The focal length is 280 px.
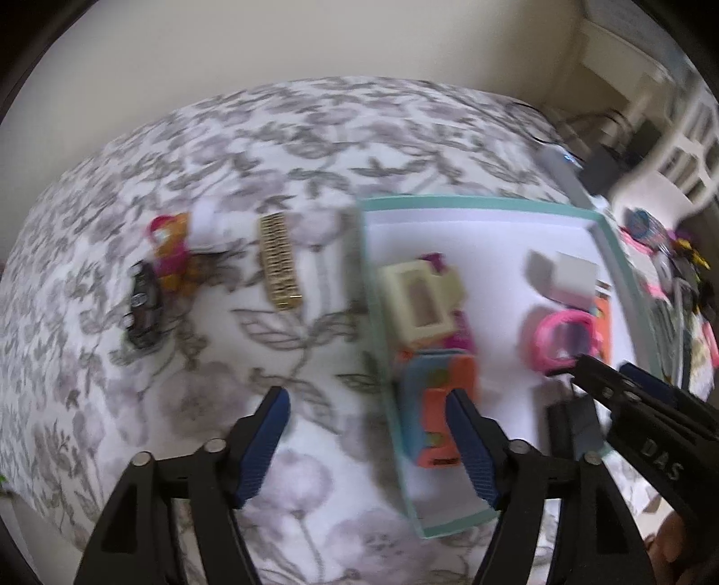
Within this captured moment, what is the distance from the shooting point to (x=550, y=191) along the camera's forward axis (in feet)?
0.853

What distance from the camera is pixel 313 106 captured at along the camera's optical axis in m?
0.288

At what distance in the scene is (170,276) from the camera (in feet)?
0.550

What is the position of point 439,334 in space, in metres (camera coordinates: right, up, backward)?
(0.045, -0.011, -0.159)

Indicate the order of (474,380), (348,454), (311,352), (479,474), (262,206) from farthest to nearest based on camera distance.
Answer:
(262,206)
(311,352)
(348,454)
(474,380)
(479,474)

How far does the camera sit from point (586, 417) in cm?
14.2

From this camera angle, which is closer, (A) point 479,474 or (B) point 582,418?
(A) point 479,474

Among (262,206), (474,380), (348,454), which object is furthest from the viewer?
(262,206)

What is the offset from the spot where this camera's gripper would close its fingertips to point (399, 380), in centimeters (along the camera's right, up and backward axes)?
(2.1, -0.1, -2.3)

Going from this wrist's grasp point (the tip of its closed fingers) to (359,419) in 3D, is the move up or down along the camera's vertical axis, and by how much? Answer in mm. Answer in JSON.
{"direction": "down", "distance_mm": 31}

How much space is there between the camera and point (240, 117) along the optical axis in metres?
0.282

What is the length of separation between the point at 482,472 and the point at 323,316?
0.146m

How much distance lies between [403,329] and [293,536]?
0.157m

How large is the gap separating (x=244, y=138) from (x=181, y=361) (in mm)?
260

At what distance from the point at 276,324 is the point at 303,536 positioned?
15.1 centimetres

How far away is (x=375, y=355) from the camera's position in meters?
0.184

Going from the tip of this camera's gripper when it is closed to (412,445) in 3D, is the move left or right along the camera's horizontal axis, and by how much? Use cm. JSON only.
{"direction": "right", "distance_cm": 2.7}

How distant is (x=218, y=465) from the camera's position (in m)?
0.065

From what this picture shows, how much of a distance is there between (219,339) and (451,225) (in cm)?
20.9

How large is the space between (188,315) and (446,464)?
21.1 cm

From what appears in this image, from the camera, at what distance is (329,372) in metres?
0.179

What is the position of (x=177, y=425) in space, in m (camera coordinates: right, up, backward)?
(-0.137, -0.080, -0.158)

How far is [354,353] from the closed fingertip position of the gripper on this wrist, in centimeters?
5.5

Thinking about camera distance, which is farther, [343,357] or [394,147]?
[394,147]

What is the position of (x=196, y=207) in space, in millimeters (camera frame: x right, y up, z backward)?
(-167, 108, -223)

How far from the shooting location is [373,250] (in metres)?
0.209

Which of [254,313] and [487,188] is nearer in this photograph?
[254,313]
